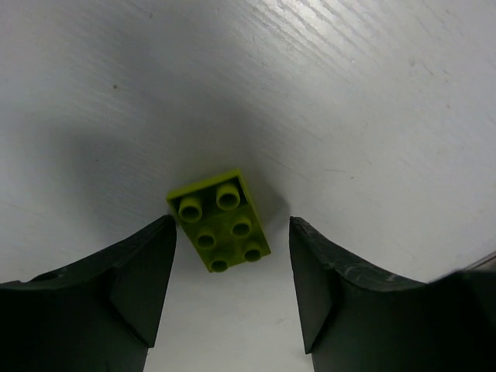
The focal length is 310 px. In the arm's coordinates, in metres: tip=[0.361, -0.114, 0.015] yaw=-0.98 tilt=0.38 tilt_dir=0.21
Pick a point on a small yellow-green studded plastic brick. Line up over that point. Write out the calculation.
Small yellow-green studded plastic brick: at (214, 208)
Where the gripper would land: (231, 223)
Gap right in the picture ≈ -0.007 m
Gap up in the picture ≈ 0.019 m
Picture right, in the arm's axes = (cos(yaw), sin(yaw)) = (cos(-0.98), sin(-0.98)) = (0.557, -0.830)
Picture up, in the arm's axes = (-sin(yaw), cos(yaw)) = (0.830, 0.557)
Move = gap right × picture right + gap up × picture up = -0.007 × (0.557, -0.830) + 0.019 × (0.830, 0.557) = (0.012, 0.016) m
New position = tip + move = (0.361, -0.114) + (0.012, 0.016) = (0.373, -0.098) m
Distance to move = √(0.012² + 0.016²) = 0.02000 m
Lined up before moving (within 0.02 m)? 0.02000 ≥ 0.02, so no
